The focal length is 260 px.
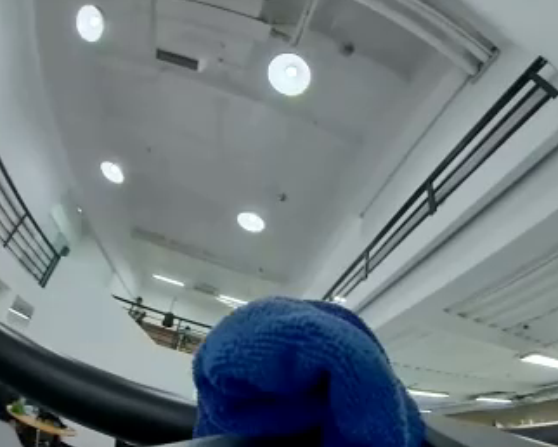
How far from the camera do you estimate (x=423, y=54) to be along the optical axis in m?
2.830

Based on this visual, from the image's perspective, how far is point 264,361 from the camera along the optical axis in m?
0.064

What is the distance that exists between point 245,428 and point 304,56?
154.18 inches

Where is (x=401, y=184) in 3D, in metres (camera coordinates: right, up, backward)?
(1.524, 0.558, -3.162)

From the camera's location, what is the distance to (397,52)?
2.950 metres

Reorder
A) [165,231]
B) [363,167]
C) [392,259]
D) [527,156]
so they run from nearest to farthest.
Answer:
[527,156], [392,259], [363,167], [165,231]

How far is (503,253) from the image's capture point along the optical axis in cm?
95.6

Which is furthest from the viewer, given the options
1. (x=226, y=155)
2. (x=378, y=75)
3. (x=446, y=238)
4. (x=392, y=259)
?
(x=226, y=155)

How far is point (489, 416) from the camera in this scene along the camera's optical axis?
3.447 meters

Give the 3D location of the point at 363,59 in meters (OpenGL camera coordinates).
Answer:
(0.914, 2.139, -3.111)

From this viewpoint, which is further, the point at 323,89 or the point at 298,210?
the point at 298,210

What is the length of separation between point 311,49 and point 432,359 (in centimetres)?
422.7

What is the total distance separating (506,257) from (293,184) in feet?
12.672

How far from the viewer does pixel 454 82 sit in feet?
8.124

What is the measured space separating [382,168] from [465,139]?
1.736 m

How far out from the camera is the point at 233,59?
3440mm

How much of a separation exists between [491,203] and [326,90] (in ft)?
9.725

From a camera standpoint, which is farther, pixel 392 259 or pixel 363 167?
pixel 363 167

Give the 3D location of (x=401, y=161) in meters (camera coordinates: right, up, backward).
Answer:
(1.621, 0.917, -3.395)

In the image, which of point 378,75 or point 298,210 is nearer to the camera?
point 378,75

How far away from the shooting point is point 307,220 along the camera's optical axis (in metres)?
5.136

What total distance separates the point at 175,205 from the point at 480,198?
18.010ft

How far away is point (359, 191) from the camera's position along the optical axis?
4.144 metres
